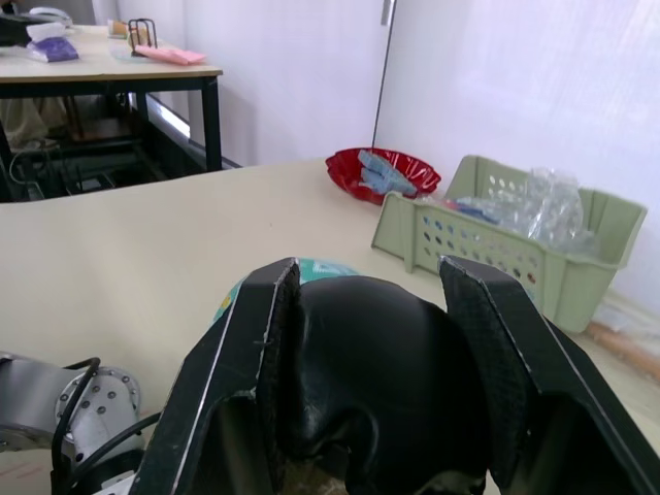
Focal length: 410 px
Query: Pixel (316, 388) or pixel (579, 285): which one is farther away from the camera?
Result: pixel (579, 285)
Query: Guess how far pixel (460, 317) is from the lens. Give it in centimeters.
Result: about 8.3 centimetres
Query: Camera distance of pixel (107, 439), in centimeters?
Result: about 28.1 centimetres
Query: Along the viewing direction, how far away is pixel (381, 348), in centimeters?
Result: about 7.2 centimetres
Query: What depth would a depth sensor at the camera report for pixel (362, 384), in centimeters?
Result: about 6.6 centimetres
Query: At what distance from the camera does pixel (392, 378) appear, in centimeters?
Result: about 6.7 centimetres
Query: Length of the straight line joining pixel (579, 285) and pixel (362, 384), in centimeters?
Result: about 49.4 centimetres
